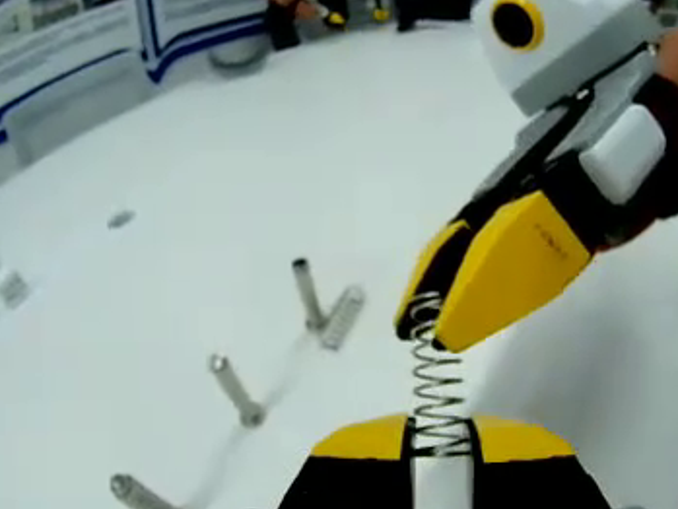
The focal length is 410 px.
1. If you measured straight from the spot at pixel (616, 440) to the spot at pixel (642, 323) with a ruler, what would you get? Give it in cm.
10.1 centimetres
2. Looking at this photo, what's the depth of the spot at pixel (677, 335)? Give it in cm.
21.8 centimetres
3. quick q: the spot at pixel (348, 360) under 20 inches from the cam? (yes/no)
Yes
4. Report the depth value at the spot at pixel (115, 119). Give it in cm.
91.0 centimetres
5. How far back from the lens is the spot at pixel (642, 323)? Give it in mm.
235 millimetres
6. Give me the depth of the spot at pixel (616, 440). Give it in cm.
18.0 centimetres
